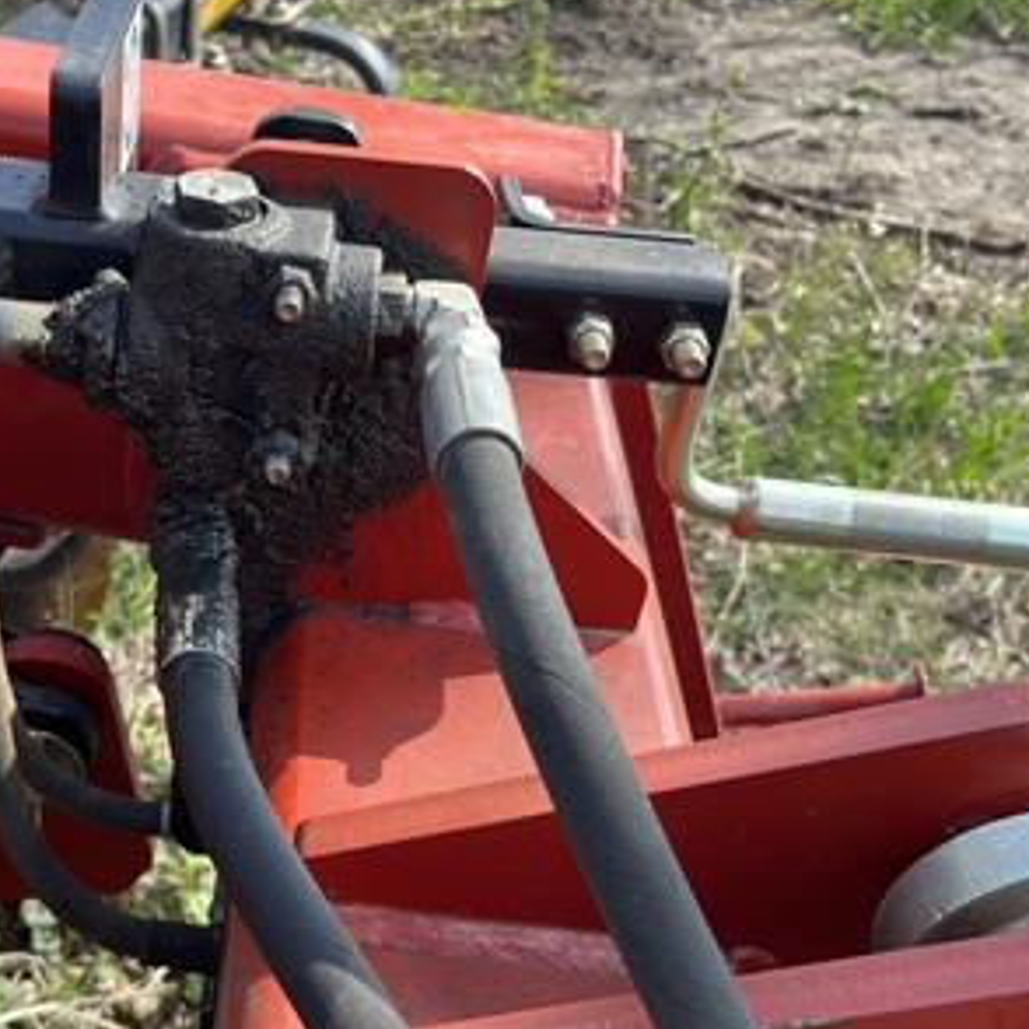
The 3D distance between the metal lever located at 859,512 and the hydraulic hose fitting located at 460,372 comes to two hundred eighty-five millimetres.
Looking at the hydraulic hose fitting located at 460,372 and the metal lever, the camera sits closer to the hydraulic hose fitting.
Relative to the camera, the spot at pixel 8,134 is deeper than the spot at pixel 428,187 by two hundred thirty-two millimetres.
